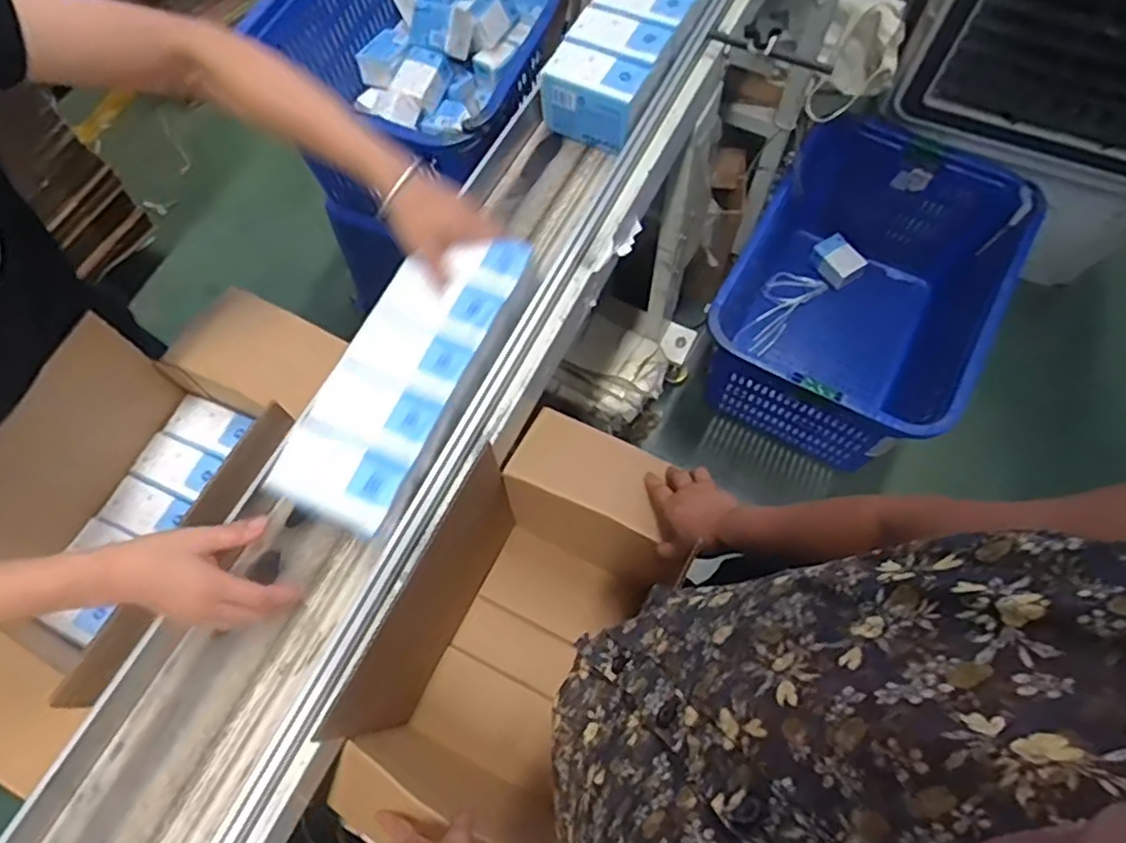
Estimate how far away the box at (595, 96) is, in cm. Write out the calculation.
Edge pixels: (540, 75), (644, 109)
Real size ~ 13.5 cm
Size in the image = sqrt((644 - 540)**2 + (109 - 75)**2) = 109 px
Focal length ~ 670 px
Distance from the camera = focal length * real size / size in the image = 670 * 13.5 / 109 = 83.0 cm
